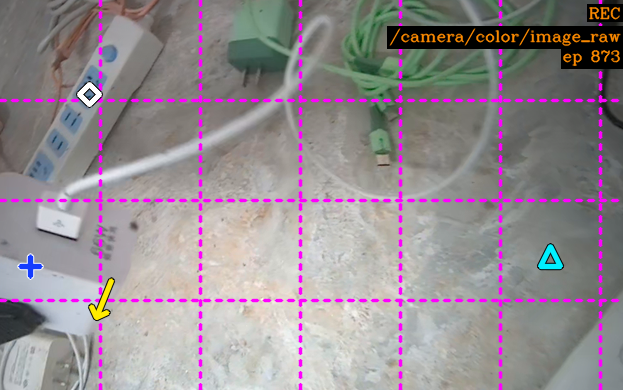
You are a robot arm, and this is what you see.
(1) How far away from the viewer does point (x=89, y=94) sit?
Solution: That's 400 millimeters.
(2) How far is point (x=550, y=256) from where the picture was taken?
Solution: About 265 millimeters.
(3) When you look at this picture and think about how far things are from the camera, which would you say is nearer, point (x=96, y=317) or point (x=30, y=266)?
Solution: Point (x=30, y=266) is closer to the camera.
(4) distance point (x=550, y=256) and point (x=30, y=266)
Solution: It comes to 236 millimeters.
